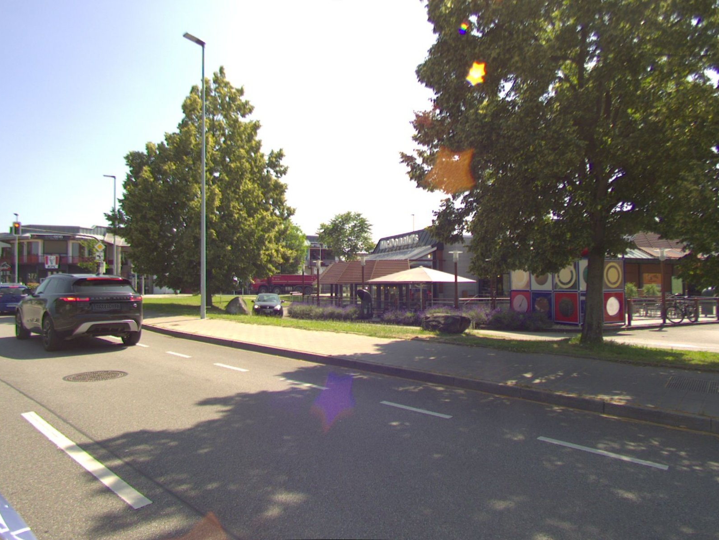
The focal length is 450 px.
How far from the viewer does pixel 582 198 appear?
1013 centimetres

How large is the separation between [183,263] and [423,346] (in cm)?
1455

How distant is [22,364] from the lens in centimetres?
802

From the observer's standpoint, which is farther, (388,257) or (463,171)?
(388,257)

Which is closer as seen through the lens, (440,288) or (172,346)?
(172,346)

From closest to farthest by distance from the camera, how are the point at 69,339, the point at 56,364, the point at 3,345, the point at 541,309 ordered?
the point at 56,364 < the point at 69,339 < the point at 3,345 < the point at 541,309

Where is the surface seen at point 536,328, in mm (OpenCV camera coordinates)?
(6510, 2080, 16860)

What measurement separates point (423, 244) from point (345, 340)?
20394mm

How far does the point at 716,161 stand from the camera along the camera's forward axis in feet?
23.1

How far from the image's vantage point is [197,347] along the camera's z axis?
10819 mm

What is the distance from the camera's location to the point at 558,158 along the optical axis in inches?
294

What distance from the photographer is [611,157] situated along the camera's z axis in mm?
8290

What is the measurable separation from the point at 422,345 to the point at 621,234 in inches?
184

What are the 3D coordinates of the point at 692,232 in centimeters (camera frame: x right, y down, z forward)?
(579, -64, 809)

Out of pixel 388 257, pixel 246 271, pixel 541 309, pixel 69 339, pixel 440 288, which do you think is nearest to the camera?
pixel 69 339

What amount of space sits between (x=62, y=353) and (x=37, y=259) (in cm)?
5878

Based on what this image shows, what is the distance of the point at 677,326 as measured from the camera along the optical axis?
18.1m

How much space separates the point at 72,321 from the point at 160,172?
15.7 meters

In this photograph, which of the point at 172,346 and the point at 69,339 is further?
the point at 172,346

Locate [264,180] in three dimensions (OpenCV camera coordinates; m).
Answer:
(-5.02, -4.56, 23.29)

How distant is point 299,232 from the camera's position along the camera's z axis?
63.9 meters

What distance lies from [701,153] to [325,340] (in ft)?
25.8

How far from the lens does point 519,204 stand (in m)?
9.10
